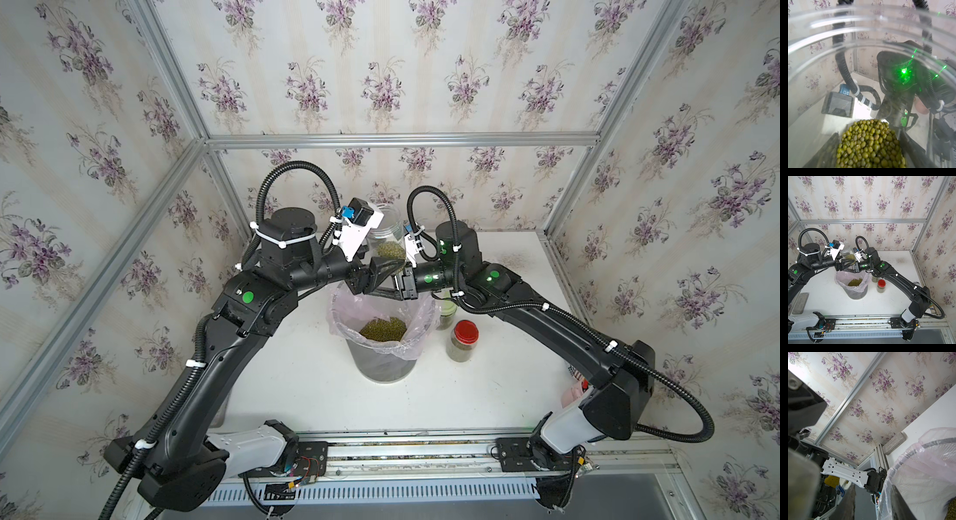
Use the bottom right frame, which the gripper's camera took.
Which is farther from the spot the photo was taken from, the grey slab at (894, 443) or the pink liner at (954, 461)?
The grey slab
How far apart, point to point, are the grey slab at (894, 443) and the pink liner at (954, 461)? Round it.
43 centimetres
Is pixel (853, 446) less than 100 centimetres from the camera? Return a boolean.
True
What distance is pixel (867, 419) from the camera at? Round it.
63 centimetres
